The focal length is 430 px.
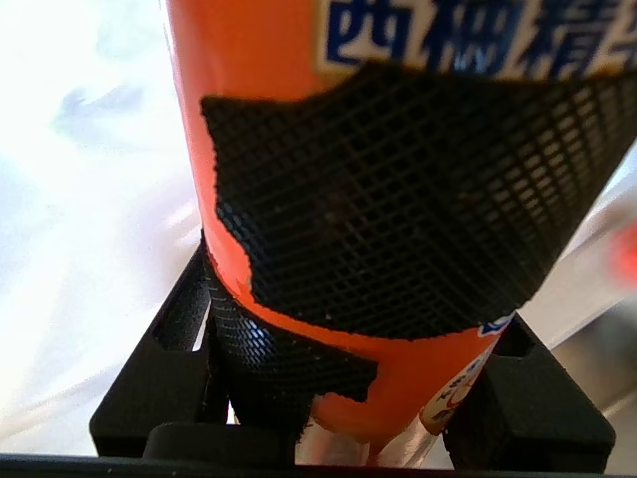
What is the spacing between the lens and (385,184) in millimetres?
50

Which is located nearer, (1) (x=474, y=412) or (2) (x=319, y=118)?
(2) (x=319, y=118)

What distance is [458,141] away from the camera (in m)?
0.05

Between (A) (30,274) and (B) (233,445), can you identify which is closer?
(B) (233,445)

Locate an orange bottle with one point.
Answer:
(262,60)

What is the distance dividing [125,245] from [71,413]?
0.22 m

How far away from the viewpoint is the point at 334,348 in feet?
0.22

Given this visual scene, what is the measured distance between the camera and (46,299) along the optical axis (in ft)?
1.38

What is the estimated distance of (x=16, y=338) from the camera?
0.42 metres

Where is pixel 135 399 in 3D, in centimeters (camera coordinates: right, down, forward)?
(-3.4, 2.9, 7.6)

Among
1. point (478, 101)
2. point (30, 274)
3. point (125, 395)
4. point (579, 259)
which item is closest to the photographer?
point (478, 101)

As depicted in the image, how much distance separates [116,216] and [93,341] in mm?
148

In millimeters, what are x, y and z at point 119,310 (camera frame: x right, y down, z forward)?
(-216, 77, 451)

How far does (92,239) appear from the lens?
1.368 feet

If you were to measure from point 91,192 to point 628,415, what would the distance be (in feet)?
2.57

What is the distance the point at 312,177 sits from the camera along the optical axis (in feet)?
0.17

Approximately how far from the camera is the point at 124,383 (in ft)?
0.26
